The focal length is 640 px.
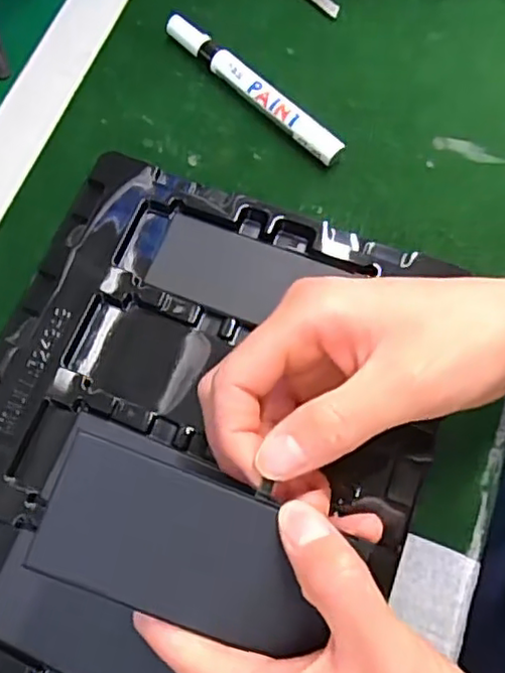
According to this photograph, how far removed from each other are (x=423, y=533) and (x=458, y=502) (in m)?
0.023

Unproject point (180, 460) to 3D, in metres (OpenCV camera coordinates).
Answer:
(-0.036, 0.060, 0.313)

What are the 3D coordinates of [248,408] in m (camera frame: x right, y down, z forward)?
(-0.003, 0.026, 0.236)

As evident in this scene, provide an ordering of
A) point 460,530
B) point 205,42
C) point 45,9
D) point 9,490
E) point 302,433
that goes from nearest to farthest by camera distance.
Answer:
point 302,433, point 9,490, point 460,530, point 205,42, point 45,9

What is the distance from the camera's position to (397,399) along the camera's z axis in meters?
0.224

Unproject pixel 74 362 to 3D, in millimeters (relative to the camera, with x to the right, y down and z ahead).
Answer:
(-93, 13, 321)

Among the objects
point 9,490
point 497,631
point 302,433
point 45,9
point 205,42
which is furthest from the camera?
point 45,9

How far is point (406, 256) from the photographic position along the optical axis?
1.174 feet

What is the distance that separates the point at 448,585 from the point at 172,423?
0.484 feet

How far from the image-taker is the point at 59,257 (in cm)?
33.9

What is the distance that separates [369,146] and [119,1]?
20.1 centimetres

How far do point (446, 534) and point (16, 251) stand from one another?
267 millimetres

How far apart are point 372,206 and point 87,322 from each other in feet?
0.587

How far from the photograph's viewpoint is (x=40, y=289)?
336 millimetres

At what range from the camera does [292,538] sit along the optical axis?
0.217m

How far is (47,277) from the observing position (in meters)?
0.337

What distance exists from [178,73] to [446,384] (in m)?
0.285

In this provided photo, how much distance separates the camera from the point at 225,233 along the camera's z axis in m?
0.358

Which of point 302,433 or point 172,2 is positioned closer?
point 302,433

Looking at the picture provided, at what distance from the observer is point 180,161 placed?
389 millimetres

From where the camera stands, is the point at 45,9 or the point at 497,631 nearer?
the point at 497,631

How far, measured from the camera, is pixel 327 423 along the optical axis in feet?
0.728
